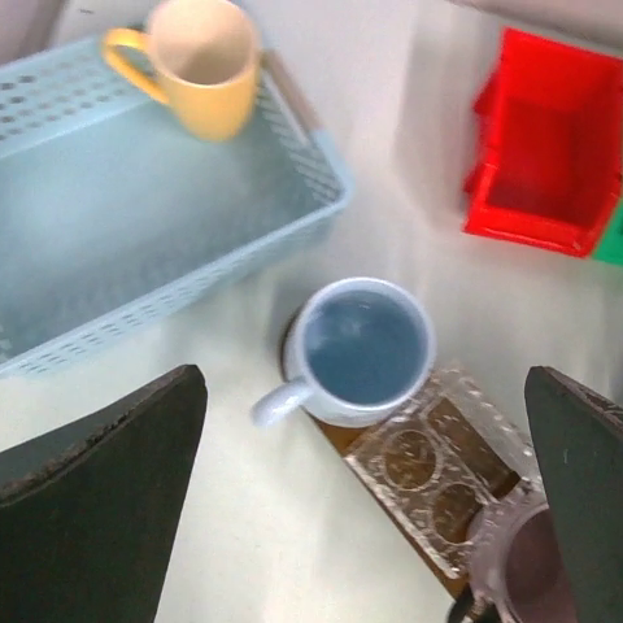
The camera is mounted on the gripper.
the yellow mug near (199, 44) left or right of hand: left
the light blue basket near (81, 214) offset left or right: left: 241 mm
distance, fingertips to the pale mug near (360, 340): 298 mm
